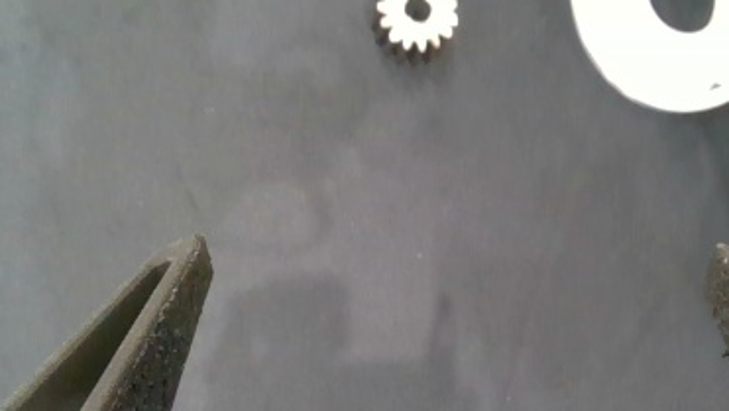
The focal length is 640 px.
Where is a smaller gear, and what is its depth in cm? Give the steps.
Pixel: (415, 22)
Opposite edges: (378, 14), (456, 14)
Apparent span = 456 − 378 = 78 px
Real span ≈ 4.1 cm
Distance from the camera = focal length × real span ÷ apparent span = 640 × 4.1 ÷ 78 = 33.6 cm
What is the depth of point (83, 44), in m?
0.322
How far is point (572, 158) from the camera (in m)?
0.372
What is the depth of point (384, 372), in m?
0.355
